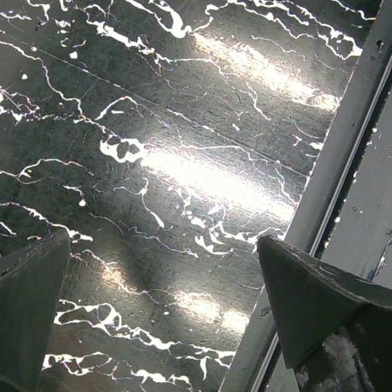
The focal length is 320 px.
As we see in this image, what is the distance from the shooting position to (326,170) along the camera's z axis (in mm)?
343

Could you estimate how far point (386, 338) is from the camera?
6.8 cm

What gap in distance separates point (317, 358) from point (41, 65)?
30.8 centimetres

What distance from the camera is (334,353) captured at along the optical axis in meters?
0.087

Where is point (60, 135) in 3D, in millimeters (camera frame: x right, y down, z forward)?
(-125, -56, 290)

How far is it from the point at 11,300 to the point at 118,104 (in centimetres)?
24.1

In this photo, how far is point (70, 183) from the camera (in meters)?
0.292

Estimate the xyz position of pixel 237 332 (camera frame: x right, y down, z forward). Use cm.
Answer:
(4.2, 13.7, 32.7)

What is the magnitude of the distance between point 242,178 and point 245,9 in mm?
165

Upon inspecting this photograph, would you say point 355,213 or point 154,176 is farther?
point 355,213

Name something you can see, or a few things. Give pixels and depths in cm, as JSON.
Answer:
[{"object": "black marbled table", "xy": [152, 163], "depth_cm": 30.6}]

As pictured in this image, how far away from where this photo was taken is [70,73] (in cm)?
29.0

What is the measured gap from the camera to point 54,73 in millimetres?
287

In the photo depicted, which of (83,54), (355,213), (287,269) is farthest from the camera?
(355,213)

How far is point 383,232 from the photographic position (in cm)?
35.0

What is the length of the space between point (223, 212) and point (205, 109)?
0.330ft

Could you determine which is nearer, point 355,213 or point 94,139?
point 94,139

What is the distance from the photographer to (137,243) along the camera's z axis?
0.305 metres
